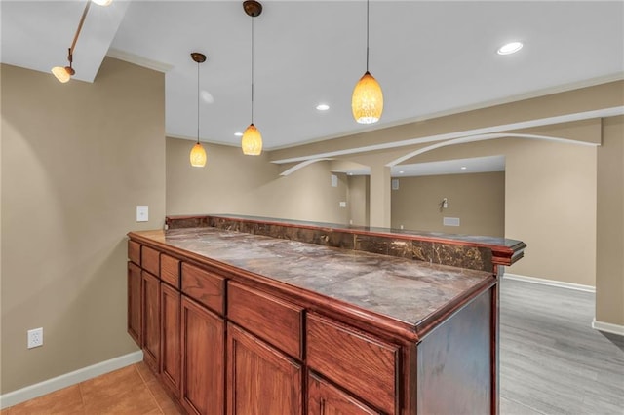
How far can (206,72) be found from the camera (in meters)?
2.56

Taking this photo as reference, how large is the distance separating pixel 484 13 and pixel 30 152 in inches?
124

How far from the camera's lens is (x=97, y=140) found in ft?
7.13

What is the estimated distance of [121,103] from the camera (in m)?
2.27

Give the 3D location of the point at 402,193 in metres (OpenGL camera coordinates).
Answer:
(2.71, 0.43, -8.38)

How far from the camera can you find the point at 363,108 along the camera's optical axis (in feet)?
4.68

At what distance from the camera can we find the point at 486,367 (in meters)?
1.13

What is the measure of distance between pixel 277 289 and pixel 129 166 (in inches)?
79.2

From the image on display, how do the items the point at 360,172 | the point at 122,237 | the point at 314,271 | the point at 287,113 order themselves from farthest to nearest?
the point at 360,172 → the point at 287,113 → the point at 122,237 → the point at 314,271

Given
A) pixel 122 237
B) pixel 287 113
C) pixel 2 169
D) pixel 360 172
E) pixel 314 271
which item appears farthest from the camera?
pixel 360 172

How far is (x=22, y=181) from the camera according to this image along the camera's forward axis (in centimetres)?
190

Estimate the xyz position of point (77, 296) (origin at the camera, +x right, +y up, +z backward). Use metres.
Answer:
(-1.78, -0.68, -2.11)

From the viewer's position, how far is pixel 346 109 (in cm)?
356

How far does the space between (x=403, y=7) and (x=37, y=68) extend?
8.05 feet

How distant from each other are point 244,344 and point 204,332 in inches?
14.2

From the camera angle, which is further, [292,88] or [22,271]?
[292,88]

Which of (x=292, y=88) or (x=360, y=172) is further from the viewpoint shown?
(x=360, y=172)

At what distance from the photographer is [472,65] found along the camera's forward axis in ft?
7.91

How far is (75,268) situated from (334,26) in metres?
2.58

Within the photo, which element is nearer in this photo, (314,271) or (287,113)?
(314,271)

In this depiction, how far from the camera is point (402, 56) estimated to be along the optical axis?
7.44 ft

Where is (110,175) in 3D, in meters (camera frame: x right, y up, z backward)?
(-1.61, 0.25, -2.23)

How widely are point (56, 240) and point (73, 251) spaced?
14cm
